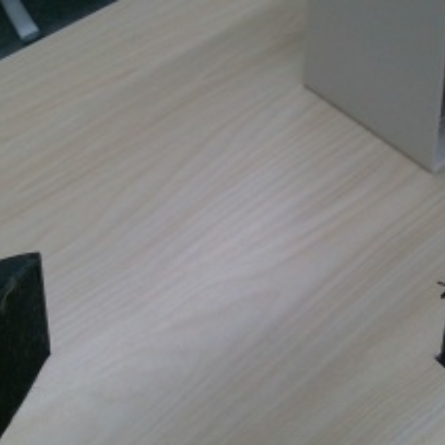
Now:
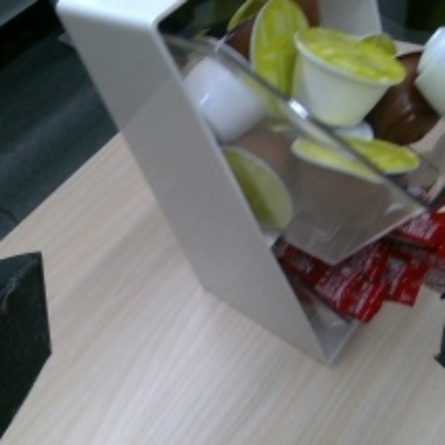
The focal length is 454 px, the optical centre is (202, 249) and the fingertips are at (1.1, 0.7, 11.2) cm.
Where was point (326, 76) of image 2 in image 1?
out of view
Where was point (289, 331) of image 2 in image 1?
[397, 131]
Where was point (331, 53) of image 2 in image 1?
out of view
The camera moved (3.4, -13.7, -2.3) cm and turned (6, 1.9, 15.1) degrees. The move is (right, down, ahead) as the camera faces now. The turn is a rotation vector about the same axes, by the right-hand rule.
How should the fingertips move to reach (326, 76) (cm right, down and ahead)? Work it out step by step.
In image 1: out of view, so can't triangulate
Estimated depth ≈ 19.6 cm
Right of the camera = (x − centre x) × depth ÷ focal length = (326 − 202) × 19.6 ÷ 454 = 5.4 cm
Down from the camera = (y − centre y) × depth ÷ focal length = (76 − 249) × 19.6 ÷ 454 = -7.5 cm
Offset = (right, down, depth) − fingertips = (5.4, -7.5, 19.6) − (1.1, 0.7, 11.2) = (4.3, -8.2, 8.4) cm
Between the fingers? no
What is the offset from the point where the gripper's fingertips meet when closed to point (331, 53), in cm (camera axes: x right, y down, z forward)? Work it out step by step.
In image 1: out of view, so can't triangulate
Estimated depth ≈ 19.8 cm
Right of the camera = (x − centre x) × depth ÷ focal length = (331 − 202) × 19.8 ÷ 454 = 5.6 cm
Down from the camera = (y − centre y) × depth ÷ focal length = (53 − 249) × 19.8 ÷ 454 = -8.5 cm
Offset = (right, down, depth) − fingertips = (5.6, -8.5, 19.8) − (1.1, 0.7, 11.2) = (4.5, -9.2, 8.6) cm
Between the fingers? no
